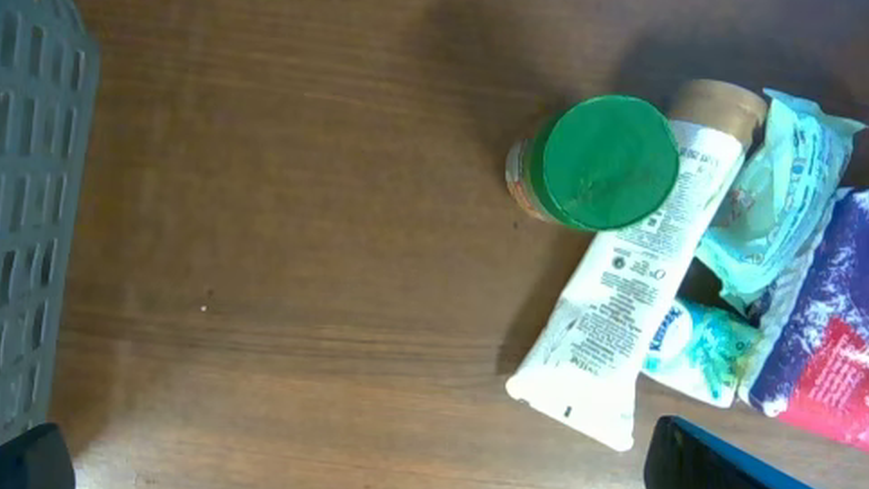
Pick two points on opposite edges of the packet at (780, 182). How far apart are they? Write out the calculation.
Real size ≈ 11.6 cm
Opposite edges: (728, 300), (816, 105)
Size in pixels = sqrt((816 - 728)^2 + (300 - 105)^2) = 214 px
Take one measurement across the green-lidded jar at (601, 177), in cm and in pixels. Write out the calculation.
Real size ≈ 6.0 cm
Opposite edges: (565, 116), (628, 223)
Size in pixels = sqrt((628 - 565)^2 + (223 - 116)^2) = 124 px
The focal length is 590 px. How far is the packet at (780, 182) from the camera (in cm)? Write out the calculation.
Distance = focal length * real size / size in pixels = 590 * 11.6 / 214 = 32.0 cm
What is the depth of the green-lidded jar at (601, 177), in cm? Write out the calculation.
Distance = focal length * real size / size in pixels = 590 * 6.0 / 124 = 28.5 cm
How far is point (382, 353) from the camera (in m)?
0.38
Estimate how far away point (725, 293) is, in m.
0.34
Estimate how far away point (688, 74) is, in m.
0.35
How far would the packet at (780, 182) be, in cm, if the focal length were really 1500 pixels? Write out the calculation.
Distance = focal length * real size / size in pixels = 1500 * 11.6 / 214 = 81.3 cm
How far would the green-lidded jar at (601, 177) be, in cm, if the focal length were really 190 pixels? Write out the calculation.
Distance = focal length * real size / size in pixels = 190 * 6.0 / 124 = 9.2 cm
